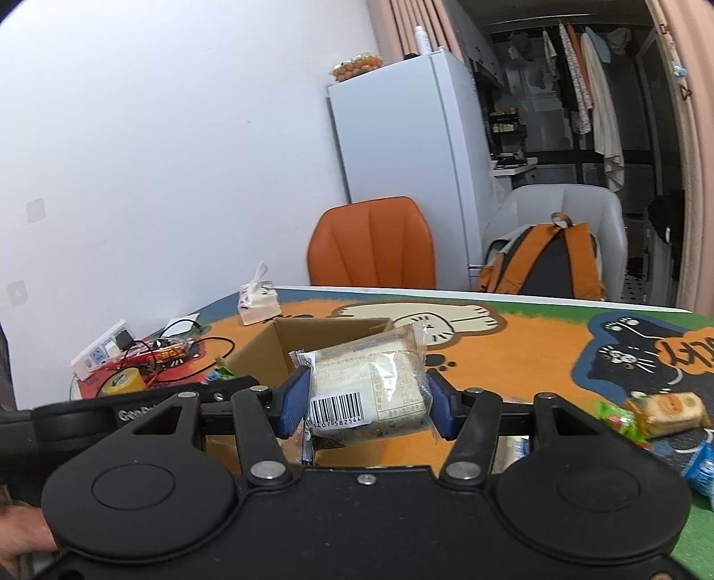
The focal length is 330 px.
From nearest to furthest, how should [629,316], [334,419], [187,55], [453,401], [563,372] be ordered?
[453,401]
[334,419]
[563,372]
[629,316]
[187,55]

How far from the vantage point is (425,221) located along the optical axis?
116.2 cm

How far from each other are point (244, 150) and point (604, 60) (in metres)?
2.58

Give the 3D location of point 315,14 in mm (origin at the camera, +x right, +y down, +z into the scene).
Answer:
(-232, -1310, 1149)

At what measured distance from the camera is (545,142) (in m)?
2.66

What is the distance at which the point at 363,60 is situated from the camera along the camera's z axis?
3.603 ft

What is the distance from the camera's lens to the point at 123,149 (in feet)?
2.18

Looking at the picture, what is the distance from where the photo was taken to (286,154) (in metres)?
1.13

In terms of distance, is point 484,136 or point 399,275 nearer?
point 399,275

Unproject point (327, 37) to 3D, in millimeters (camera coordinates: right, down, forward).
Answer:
(-177, -1204, 1224)

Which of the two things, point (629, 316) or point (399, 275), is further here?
point (399, 275)

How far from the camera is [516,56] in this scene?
1.93m

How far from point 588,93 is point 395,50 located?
1.44m

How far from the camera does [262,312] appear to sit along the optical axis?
692 mm

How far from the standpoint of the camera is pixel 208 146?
2.897 feet

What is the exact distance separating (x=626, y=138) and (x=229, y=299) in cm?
332.8

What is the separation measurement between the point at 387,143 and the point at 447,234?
420 mm

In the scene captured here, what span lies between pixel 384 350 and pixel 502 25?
3.26 metres

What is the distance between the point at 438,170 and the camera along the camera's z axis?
45.14 inches

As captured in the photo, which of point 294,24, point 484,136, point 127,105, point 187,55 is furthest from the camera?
point 484,136

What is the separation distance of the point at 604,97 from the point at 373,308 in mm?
2412

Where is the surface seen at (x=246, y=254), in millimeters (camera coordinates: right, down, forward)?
(-388, -131, 1041)
